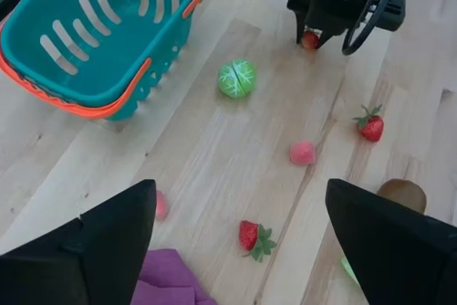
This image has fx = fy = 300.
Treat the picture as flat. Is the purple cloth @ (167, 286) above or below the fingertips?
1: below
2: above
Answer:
1
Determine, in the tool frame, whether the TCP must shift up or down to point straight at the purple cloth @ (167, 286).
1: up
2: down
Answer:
2
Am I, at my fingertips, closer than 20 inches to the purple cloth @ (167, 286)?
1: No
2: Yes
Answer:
2
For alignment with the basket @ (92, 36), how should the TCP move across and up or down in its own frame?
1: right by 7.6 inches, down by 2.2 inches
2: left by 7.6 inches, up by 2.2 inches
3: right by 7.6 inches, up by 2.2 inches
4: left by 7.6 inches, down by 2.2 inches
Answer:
2
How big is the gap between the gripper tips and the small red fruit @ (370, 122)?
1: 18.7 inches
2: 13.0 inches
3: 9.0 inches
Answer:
2
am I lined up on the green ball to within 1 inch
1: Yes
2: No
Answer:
1
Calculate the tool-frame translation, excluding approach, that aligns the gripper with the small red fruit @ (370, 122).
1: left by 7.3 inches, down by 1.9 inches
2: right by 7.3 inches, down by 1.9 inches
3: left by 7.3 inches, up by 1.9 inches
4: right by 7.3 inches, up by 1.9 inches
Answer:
2
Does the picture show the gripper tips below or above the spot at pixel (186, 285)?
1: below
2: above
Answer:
2
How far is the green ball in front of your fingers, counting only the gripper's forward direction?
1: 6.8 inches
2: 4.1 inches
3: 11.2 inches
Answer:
3
